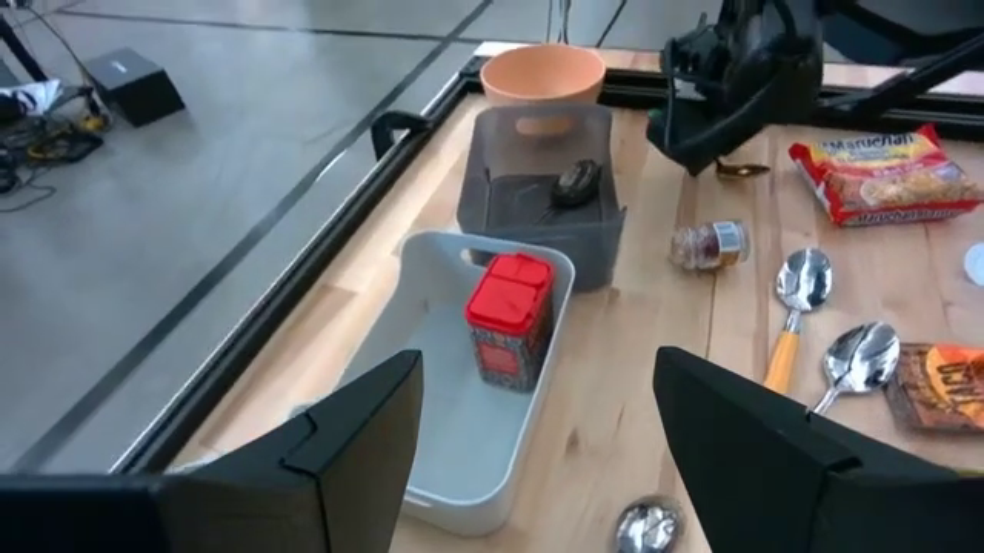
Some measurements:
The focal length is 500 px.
> Roughly how long would you say the red-lidded tin is? A rough figure will do.
10 cm
> Tell me the distance between the camera and the red-lidded tin. A rough figure will do.
33 cm
